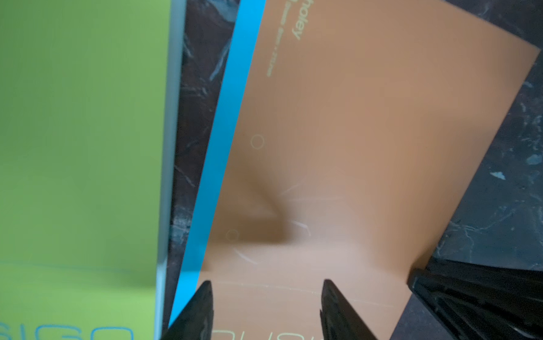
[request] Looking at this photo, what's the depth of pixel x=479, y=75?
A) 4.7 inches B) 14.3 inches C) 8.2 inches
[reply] A
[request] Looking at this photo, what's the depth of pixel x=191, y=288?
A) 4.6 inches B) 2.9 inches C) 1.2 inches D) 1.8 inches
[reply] A
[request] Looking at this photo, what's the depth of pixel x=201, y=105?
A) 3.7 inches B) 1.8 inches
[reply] A
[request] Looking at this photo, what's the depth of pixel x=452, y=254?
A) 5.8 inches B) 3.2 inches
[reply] A
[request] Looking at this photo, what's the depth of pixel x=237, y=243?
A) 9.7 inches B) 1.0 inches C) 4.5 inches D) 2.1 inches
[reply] C
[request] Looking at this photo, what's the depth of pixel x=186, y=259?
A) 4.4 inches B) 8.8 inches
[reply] A
